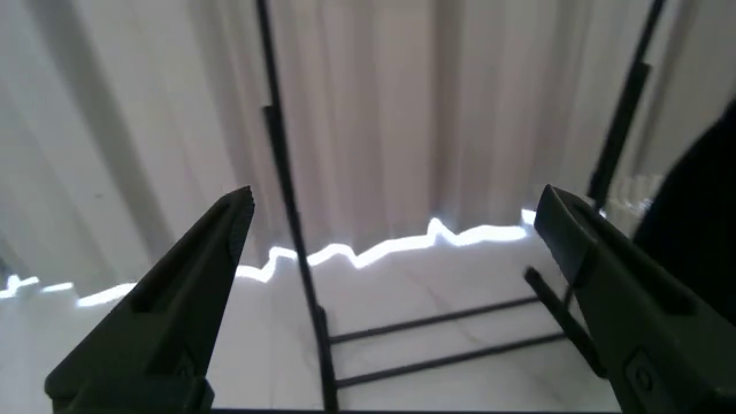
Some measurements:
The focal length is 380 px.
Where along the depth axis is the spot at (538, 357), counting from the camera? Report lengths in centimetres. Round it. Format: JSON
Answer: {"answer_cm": 104}
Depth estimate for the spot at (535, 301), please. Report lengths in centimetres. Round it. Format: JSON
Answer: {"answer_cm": 119}
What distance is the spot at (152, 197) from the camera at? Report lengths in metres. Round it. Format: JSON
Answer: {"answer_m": 1.11}
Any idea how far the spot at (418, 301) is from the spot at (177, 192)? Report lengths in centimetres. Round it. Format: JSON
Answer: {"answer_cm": 81}
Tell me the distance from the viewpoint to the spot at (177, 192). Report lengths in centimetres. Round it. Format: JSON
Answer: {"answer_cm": 111}
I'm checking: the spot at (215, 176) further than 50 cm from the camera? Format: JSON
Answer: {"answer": true}
